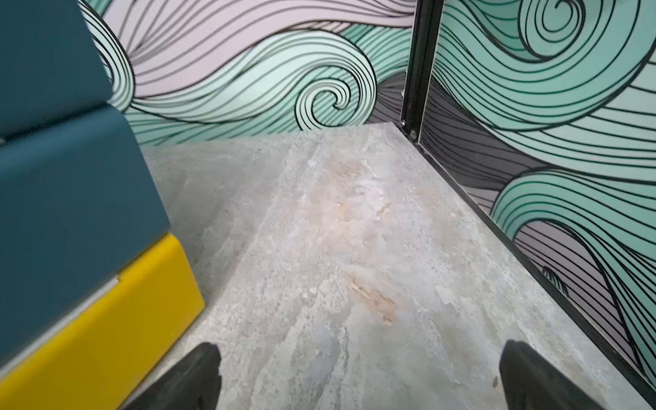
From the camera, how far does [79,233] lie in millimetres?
132

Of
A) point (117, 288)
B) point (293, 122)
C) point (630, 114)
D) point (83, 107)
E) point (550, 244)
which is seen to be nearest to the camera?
point (83, 107)

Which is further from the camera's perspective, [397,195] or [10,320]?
[397,195]

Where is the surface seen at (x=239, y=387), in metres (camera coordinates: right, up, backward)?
(-0.053, -0.104, -0.186)

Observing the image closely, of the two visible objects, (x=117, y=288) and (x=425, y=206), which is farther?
(x=425, y=206)

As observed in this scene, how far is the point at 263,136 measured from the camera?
1.436ft

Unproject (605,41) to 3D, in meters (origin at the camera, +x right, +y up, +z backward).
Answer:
(0.215, 0.118, -0.200)

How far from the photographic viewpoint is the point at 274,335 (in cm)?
20.9

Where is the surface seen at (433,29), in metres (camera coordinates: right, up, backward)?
(0.155, 0.240, -0.404)

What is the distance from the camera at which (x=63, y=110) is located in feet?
0.394

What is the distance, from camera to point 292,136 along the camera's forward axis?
43.6 centimetres

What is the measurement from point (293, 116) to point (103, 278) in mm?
388

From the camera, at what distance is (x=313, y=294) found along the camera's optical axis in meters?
0.232

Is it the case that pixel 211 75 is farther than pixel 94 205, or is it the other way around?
pixel 211 75

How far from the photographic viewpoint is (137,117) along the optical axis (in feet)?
1.474

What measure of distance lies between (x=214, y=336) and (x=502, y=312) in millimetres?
217

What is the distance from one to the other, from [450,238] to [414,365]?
5.08 inches

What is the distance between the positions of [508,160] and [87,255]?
0.360 metres

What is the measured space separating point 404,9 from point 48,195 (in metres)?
0.482

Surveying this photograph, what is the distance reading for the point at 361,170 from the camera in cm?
37.0

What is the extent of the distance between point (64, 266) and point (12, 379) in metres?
0.040

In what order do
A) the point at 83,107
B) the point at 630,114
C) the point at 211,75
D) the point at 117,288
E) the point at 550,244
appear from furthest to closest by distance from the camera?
the point at 211,75 > the point at 550,244 > the point at 630,114 > the point at 117,288 > the point at 83,107

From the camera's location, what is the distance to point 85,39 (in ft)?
0.391
